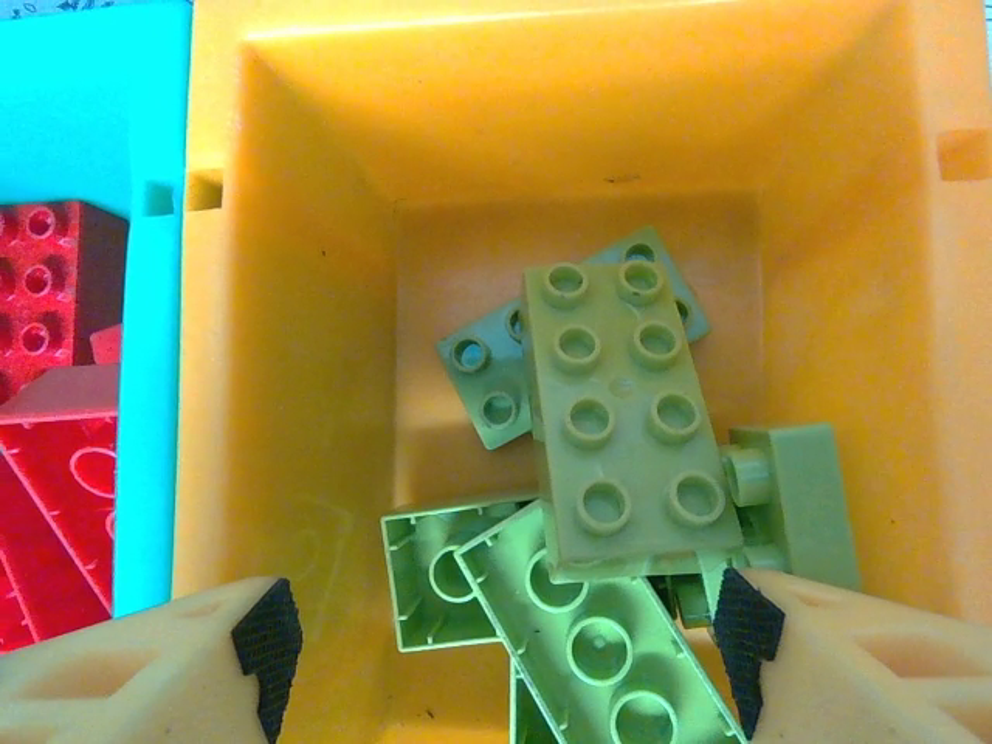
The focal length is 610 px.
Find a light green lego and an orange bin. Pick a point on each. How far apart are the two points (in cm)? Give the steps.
Light green lego: pixel (628, 453), depth ≈ 10.9 cm
Orange bin: pixel (394, 154), depth ≈ 13.8 cm
Gap across the image ≈ 8.0 cm
Depth gap = 13.8 − 10.9 = 2.9 cm
Total distance = √(gap across the image² + depth gap²) = √(8.0² + 2.9²) = 8.5 cm
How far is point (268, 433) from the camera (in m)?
0.11
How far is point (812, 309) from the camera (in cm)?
12.3
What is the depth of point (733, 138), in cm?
13.3
